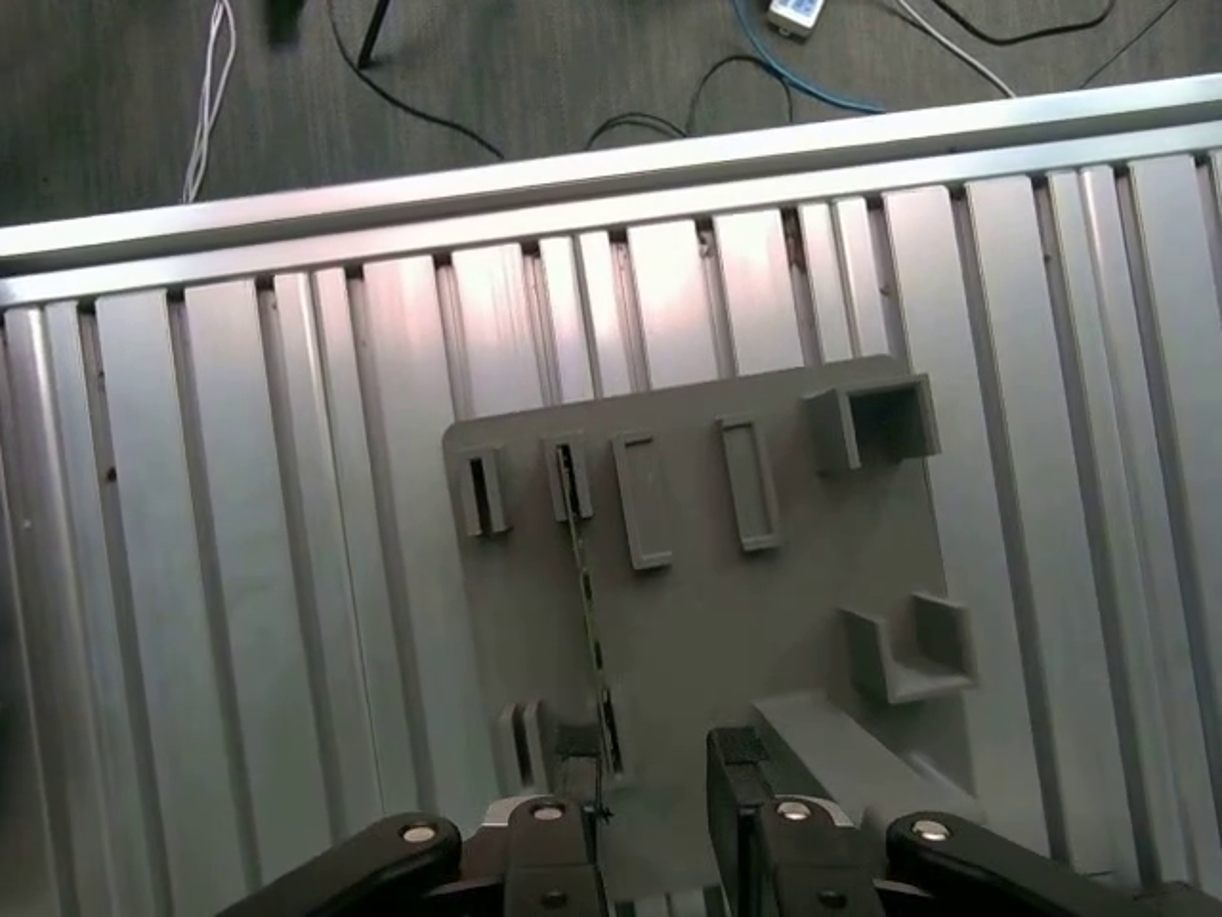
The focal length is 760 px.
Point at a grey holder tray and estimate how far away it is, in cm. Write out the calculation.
Position in the image: (753, 511)
Opposite edges: (481, 671), (939, 598)
Apparent span = √((939 - 481)² + (671 - 598)²) = 464 px
Physical span ≈ 19.9 cm
Depth = focal length × physical span / apparent span = 760 × 19.9 / 464 = 32.6 cm
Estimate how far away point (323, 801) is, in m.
0.326
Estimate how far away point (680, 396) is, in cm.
33.1
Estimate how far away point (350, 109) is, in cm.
116.6
